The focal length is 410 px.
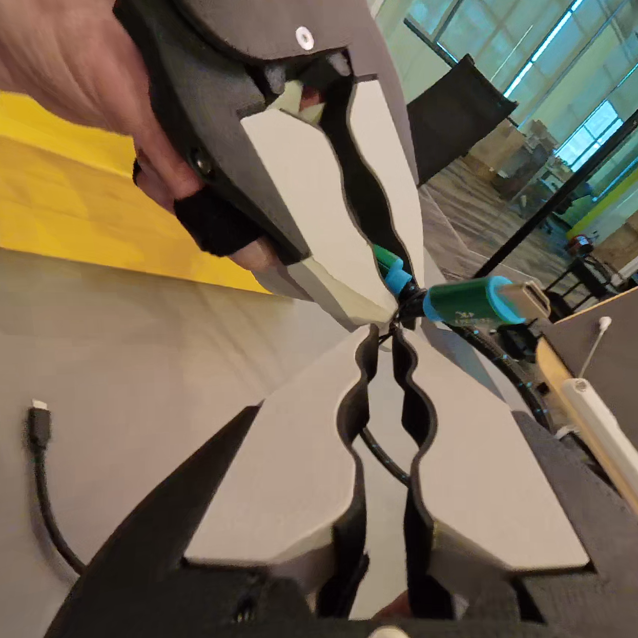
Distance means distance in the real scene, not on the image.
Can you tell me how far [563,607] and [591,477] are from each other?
0.092 feet

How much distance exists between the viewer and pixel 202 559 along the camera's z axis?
0.064m

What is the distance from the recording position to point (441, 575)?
6.5 centimetres

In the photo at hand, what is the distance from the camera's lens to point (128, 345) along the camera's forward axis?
0.362 metres

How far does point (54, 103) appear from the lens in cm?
18.0

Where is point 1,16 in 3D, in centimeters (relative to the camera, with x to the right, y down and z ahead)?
(-8.9, -8.7, 15.2)

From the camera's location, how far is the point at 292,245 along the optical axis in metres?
0.132

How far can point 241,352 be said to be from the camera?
16.37 inches

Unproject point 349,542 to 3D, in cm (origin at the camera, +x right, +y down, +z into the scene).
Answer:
(0.6, 3.9, 6.7)

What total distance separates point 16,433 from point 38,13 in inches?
9.07

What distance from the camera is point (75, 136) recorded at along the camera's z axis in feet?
1.651

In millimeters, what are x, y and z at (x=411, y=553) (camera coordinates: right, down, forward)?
(78, 193, 310)

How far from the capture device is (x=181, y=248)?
1.343 ft

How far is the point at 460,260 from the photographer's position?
10.453 feet
